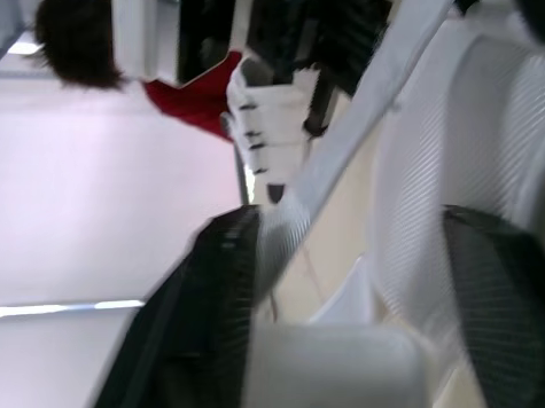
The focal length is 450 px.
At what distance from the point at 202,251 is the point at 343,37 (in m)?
0.14

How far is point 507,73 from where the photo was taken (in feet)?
0.30

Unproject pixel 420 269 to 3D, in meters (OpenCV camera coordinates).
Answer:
(0.036, 0.016, 0.109)

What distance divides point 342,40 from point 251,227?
0.13 meters

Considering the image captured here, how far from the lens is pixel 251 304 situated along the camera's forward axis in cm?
8.4

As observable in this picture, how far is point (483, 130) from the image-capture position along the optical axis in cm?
9.3

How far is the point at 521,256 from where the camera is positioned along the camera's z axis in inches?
2.76

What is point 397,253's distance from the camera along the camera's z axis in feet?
0.38

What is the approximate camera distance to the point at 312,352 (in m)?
0.11

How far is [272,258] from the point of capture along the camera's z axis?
95 millimetres

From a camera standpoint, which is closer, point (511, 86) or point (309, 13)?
point (511, 86)

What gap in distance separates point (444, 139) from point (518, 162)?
17 millimetres

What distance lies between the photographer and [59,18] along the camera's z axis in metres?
0.93

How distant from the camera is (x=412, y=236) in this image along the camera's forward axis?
0.11 metres

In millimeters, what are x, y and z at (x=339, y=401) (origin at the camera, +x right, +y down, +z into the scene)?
(15, 45, 102)

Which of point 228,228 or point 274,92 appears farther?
point 274,92

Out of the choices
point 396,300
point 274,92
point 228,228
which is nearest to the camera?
point 228,228

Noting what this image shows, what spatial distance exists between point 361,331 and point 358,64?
0.391 feet

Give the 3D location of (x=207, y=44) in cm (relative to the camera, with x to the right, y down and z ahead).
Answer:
(-2.7, -6.7, 18.8)

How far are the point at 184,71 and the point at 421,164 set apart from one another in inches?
4.51

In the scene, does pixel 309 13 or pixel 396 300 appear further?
pixel 309 13

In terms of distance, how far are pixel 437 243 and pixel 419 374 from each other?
0.03 m

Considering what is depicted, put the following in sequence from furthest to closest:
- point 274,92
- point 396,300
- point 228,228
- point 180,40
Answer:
1. point 274,92
2. point 180,40
3. point 396,300
4. point 228,228
